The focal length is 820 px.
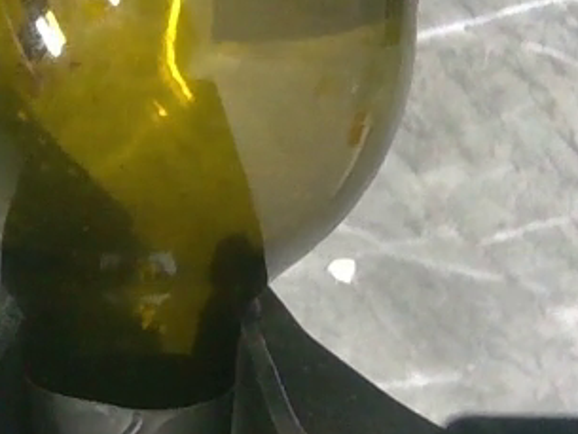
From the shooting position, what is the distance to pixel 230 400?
111 mm

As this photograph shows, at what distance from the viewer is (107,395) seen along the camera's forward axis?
104 millimetres

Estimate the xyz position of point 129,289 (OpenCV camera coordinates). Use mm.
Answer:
(-20, 9, 99)

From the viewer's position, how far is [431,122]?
300mm

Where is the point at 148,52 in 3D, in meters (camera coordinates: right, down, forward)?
(-0.015, -0.018, 0.087)

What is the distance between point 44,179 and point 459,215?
0.759ft

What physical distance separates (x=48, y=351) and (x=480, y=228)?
0.23 m

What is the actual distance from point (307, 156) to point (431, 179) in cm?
21.2

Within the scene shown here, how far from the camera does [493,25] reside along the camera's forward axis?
0.29 metres

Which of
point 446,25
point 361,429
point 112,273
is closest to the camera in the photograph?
point 361,429

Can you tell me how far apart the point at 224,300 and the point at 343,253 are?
0.21 m

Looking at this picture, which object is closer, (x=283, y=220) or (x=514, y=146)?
(x=283, y=220)

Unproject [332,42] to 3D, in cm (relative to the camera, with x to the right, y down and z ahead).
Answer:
(0.5, -2.0, 9.5)

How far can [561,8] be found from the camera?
29.0 centimetres

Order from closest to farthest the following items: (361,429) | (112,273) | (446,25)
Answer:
(361,429) → (112,273) → (446,25)

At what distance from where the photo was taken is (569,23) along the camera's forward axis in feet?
0.95

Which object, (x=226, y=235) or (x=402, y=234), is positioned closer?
(x=226, y=235)

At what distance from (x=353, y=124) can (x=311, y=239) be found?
18 mm

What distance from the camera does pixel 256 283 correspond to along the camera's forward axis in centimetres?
11.0

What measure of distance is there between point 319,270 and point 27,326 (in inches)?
8.20

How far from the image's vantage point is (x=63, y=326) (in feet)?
0.34

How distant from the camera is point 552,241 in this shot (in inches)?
12.09

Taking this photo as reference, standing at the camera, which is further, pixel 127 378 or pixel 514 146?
pixel 514 146
